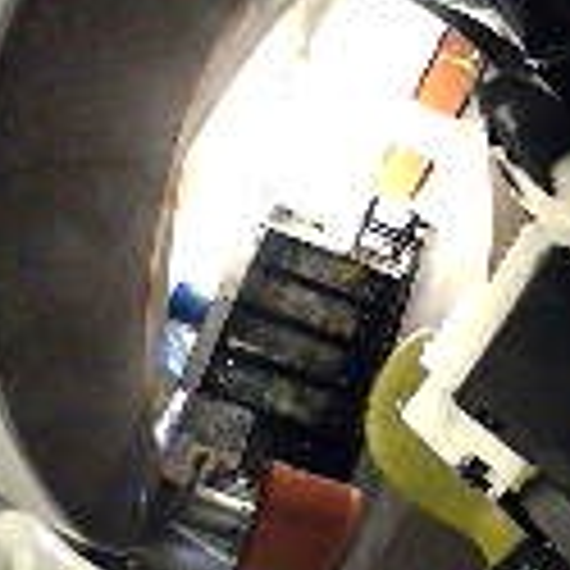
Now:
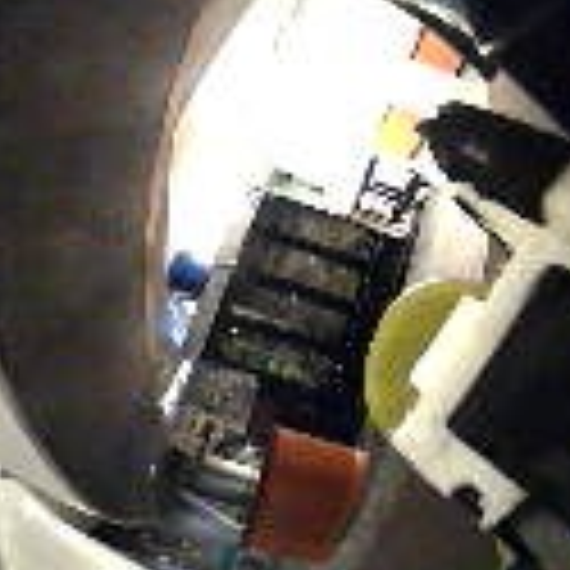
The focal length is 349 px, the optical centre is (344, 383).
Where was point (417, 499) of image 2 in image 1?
[412, 539]
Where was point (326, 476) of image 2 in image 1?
[321, 511]
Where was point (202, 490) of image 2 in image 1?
[192, 521]
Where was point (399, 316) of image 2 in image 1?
[403, 359]
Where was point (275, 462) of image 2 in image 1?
[270, 494]
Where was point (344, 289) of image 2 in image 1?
[341, 326]
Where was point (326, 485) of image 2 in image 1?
[321, 520]
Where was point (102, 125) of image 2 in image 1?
[113, 153]
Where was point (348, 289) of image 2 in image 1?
[345, 327]
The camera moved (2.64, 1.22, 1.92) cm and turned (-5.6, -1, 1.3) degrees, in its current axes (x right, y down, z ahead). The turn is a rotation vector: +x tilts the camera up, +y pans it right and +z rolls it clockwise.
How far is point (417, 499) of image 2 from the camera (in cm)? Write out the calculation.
Same point in image 1: (412, 539)
Lens distortion: too large to triangulate
Depth by eye: about 211.1 cm
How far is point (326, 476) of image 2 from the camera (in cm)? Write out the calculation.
Same point in image 1: (321, 511)
Lens distortion: small
Without the rotation = (321, 511) rotated by (5.6, 1, -1.3) degrees = (330, 474)
Parallax in x = 330 - 326 = 4 px, too small to triangulate
Depth by eye: about 280.9 cm
